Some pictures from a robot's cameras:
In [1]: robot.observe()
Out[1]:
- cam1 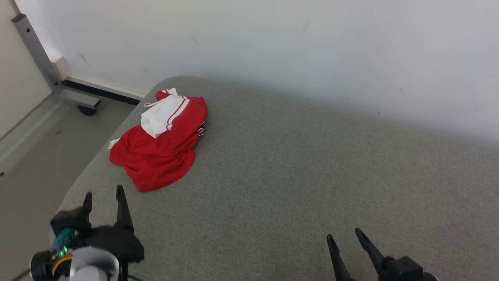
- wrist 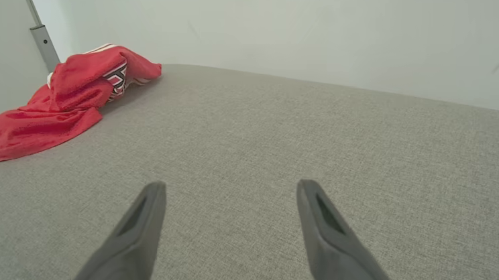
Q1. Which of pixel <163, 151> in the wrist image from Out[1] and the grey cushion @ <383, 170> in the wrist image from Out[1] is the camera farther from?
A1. Pixel <163, 151> in the wrist image from Out[1].

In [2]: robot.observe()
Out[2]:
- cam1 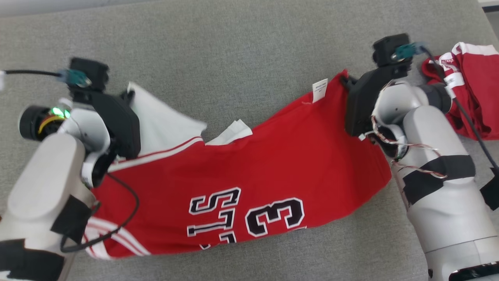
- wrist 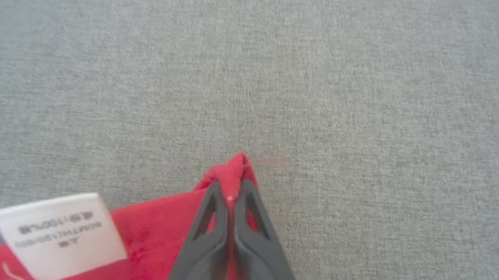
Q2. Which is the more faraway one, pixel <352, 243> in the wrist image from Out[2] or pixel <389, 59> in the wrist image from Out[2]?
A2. Pixel <389, 59> in the wrist image from Out[2].

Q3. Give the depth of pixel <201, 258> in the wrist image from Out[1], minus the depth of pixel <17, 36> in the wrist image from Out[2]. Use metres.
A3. 0.034 metres.

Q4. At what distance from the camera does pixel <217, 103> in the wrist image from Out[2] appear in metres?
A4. 0.163 metres.

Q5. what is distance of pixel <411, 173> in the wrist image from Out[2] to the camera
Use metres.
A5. 0.150 metres.

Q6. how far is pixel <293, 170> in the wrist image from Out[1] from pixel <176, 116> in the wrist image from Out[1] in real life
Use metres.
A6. 0.182 metres.

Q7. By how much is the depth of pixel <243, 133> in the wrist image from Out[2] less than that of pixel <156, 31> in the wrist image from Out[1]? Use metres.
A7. 0.703 metres.

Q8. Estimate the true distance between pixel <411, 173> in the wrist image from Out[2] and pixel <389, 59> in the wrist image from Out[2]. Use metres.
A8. 0.065 metres.

